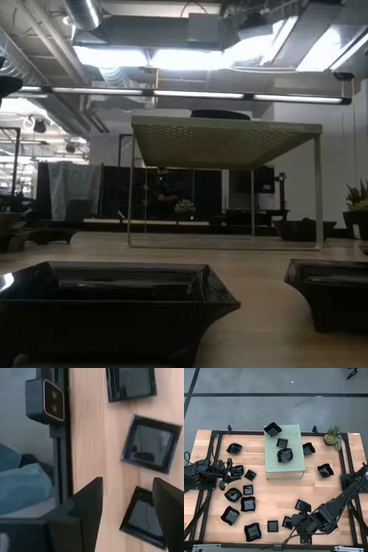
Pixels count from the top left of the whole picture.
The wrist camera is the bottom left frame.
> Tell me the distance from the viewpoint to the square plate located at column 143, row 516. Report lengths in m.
Roughly 0.206 metres from the viewpoint.
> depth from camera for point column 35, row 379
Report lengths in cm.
It's 20.4 centimetres away.
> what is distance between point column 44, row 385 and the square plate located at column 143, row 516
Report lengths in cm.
20.1 centimetres
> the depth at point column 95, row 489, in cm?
8.4 centimetres or so.
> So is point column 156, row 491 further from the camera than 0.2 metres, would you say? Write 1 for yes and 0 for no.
0
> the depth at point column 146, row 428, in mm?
Somewhere near 210 millimetres.
